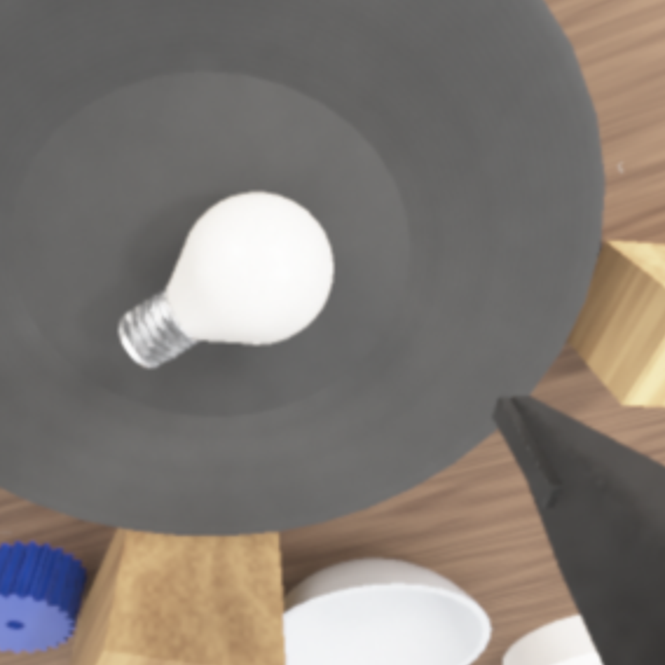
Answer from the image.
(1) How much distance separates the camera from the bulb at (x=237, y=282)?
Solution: About 110 millimetres.
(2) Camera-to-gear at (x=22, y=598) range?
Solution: About 205 millimetres.
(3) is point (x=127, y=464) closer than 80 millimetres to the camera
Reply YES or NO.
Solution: NO.
